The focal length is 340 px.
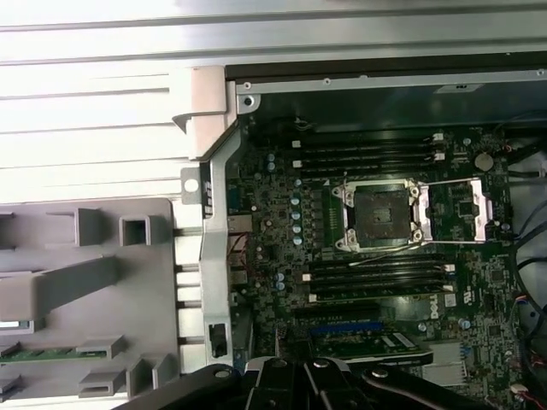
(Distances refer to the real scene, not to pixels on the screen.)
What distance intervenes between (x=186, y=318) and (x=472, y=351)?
30.9cm

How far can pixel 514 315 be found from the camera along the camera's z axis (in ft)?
1.183

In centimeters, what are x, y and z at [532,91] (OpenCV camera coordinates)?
(19.2, -8.6, 24.8)

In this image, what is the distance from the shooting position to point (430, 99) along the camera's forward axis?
0.848 ft

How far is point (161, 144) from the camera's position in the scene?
14.83 inches

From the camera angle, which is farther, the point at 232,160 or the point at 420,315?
the point at 420,315

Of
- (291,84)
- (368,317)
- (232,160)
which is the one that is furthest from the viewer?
(368,317)

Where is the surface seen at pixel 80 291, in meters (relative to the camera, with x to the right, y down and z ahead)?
(-0.169, 0.074, 0.297)

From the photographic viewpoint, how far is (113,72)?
37.8 cm

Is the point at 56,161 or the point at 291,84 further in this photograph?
the point at 56,161

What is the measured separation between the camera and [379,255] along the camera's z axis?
35.7 cm

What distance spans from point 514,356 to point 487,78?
0.308 m

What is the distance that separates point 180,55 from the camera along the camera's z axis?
1.248ft

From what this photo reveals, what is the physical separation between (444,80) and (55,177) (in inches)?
15.22

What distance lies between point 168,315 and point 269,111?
0.796 feet

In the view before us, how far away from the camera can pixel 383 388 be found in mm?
99

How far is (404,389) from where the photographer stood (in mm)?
97

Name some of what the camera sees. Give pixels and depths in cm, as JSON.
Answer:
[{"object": "socket", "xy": [379, 213], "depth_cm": 35.7}]
